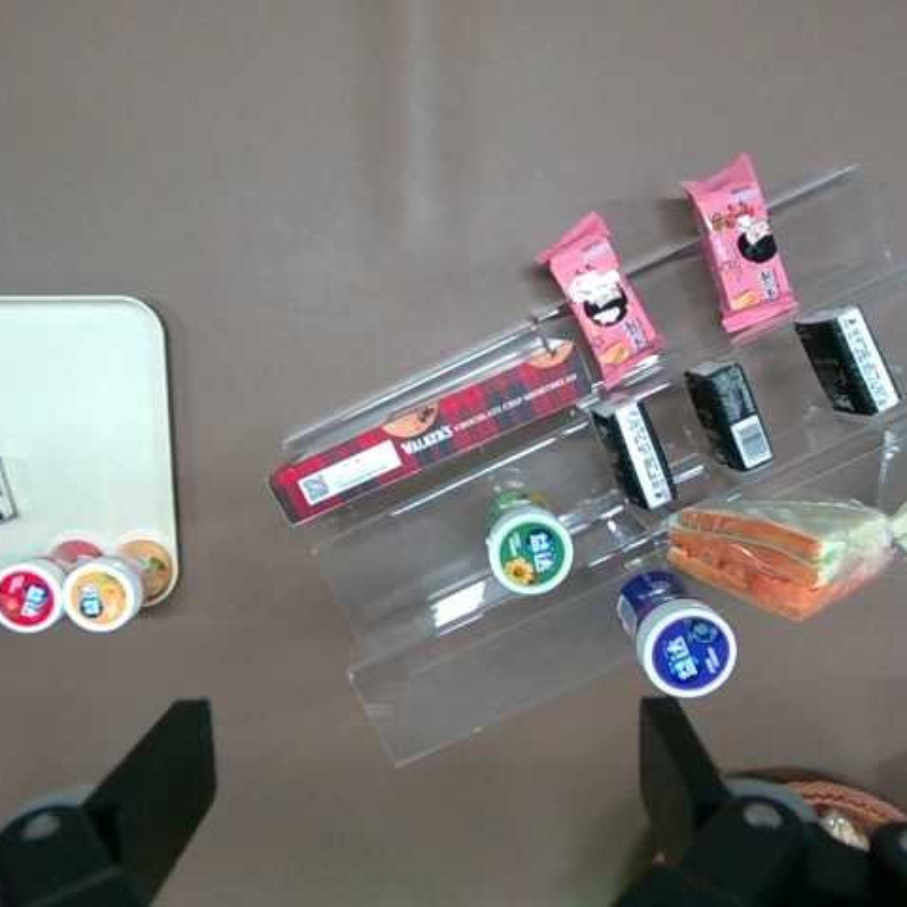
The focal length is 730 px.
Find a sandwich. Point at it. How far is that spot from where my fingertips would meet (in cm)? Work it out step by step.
Where the fingertips would meet: pixel (433, 704), depth ≈ 15.5 cm
Sandwich: pixel (792, 558), depth ≈ 39.7 cm
Forward = object depth − fingertip depth = 39.7 − 15.5 = 24.2 cm
Right of the fingertips ≈ 18.2 cm
Down from the fingertips ≈ 0.4 cm
Distance = √(forward² + right² + down²) = √(24.2² + 18.2² + 0.4²) = 30.3 cm
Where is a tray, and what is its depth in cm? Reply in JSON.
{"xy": [48, 386], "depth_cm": 60.9}
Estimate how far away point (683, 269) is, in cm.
61.1
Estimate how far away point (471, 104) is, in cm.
59.1
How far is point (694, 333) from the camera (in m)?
0.619
